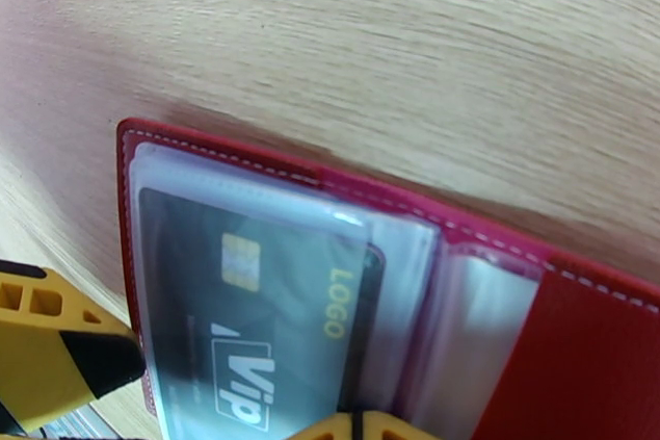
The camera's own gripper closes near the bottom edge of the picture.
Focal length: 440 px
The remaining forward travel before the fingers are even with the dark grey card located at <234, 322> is 1.2 centimeters.
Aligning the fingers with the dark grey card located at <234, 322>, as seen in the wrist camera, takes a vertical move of 2.2 centimeters up.
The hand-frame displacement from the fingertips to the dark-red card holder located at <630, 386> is 4.6 centimeters right, 3.0 centimeters up and 1.8 centimeters back.
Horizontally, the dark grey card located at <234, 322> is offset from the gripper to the left.
